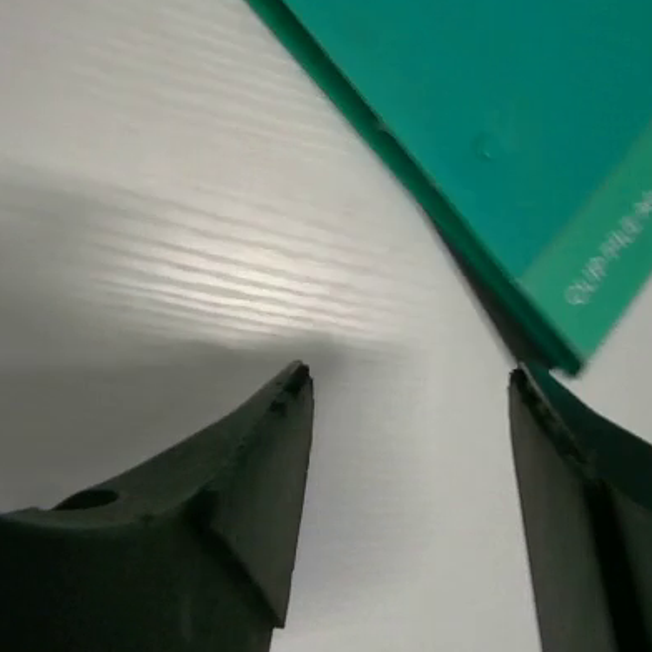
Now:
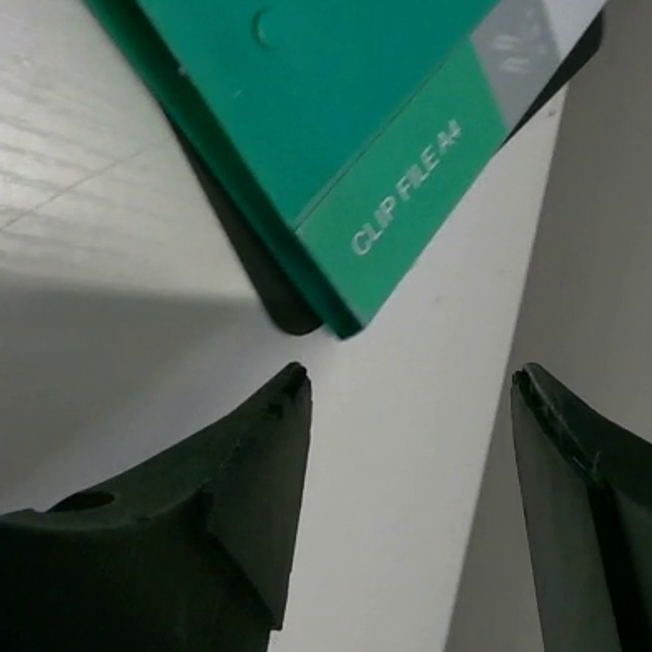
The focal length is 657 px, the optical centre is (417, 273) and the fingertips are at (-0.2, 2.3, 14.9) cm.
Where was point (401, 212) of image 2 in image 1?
[608, 269]
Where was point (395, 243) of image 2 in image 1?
[605, 294]
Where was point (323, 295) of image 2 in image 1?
[550, 339]
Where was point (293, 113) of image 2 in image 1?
[509, 204]
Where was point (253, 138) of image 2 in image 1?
[481, 226]
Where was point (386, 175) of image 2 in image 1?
[591, 240]
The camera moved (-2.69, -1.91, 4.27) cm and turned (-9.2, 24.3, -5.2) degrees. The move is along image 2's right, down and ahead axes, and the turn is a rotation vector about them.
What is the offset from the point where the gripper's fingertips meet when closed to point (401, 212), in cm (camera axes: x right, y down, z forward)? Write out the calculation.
Match in image 1: (608, 269)
Lens distortion: small
Without the rotation = (608, 269) rotated by (9.2, -24.3, 5.2) degrees = (328, 167)
Parallax in x = 328 - 401 = -73 px
Pixels from centre = 328 - 417 = -89 px
Depth = (focal length * move right - pixels from centre * move ahead) / parallax = (657 * (-2.69) - (-89) * 4.27) / (-73) = (-1767.33 - (-380.03)) / (-73) = -1387.3 / (-73) = 19.0 cm
Right of the camera = (x - centre x) * depth / focal length = (401 - 417) * 19.0 / 657 = -0.5 cm
Down from the camera = (y - centre y) * depth / focal length = (212 - 273) * 19.0 / 657 = -1.8 cm
Offset = (right, down, depth) - fingertips = (-0.5, -1.8, 19.0) - (-0.2, 2.3, 14.9) = (-0.3, -4.1, 4.1) cm
Between the fingers? no
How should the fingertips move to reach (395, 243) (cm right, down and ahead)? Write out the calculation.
Match in image 1: (605, 294)
Lens distortion: small
Without the rotation = (605, 294) rotated by (9.2, -24.3, 5.2) degrees = (323, 191)
Parallax in x = 323 - 395 = -72 px
Pixels from centre = 323 - 417 = -94 px
Depth = (focal length * move right - pixels from centre * move ahead) / parallax = (657 * (-2.69) - (-94) * 4.27) / (-72) = (-1767.33 - (-401.38)) / (-72) = -1365.95 / (-72) = 19.0 cm
Right of the camera = (x - centre x) * depth / focal length = (395 - 417) * 19.0 / 657 = -0.6 cm
Down from the camera = (y - centre y) * depth / focal length = (243 - 273) * 19.0 / 657 = -0.9 cm
Offset = (right, down, depth) - fingertips = (-0.6, -0.9, 19.0) - (-0.2, 2.3, 14.9) = (-0.4, -3.2, 4.1) cm
Between the fingers? no
